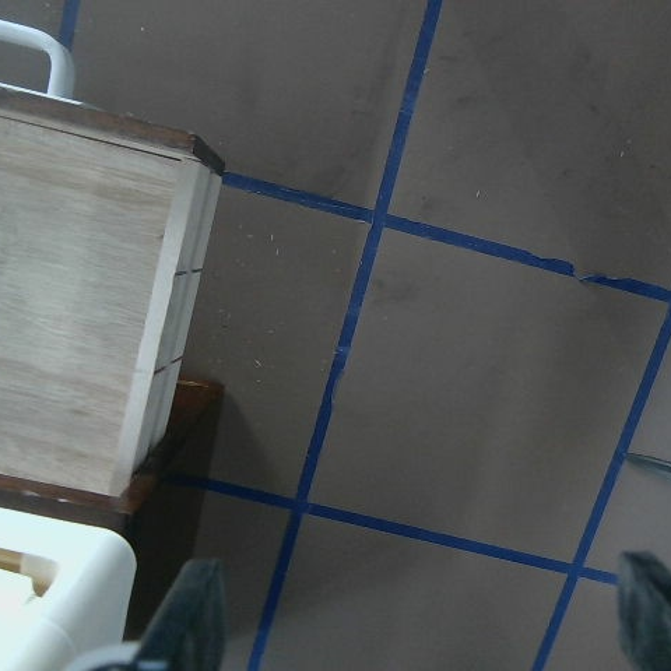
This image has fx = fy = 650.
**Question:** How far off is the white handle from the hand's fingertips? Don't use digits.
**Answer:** twelve inches

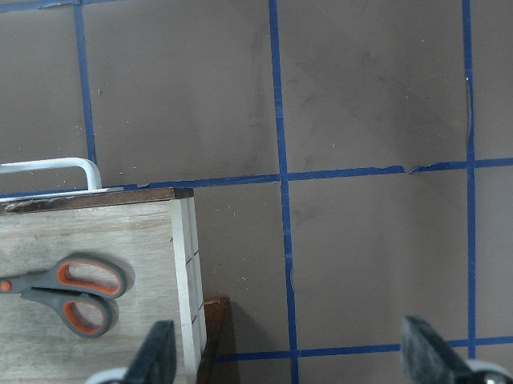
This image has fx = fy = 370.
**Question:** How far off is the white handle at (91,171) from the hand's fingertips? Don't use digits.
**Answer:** ten inches

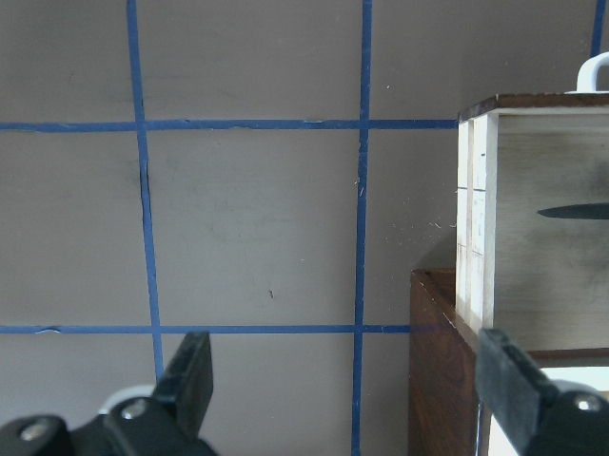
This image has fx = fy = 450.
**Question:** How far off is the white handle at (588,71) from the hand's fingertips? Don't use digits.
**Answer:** twelve inches

